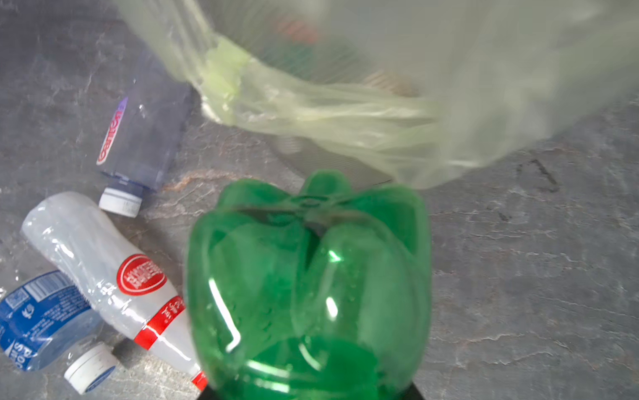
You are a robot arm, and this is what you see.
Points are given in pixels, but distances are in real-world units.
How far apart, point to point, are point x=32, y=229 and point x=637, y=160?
61.5 cm.

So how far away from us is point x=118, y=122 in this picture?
25.7 cm.

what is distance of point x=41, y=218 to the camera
22.3 cm.

